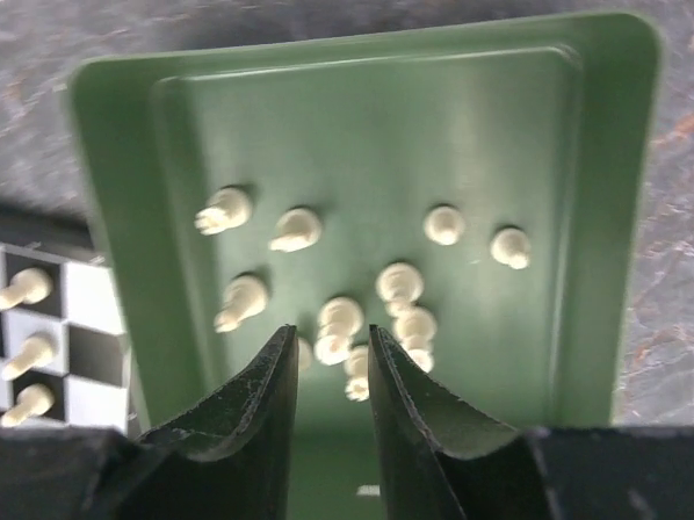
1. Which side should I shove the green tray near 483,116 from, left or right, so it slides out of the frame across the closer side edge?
left
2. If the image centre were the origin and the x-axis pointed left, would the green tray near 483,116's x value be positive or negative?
negative
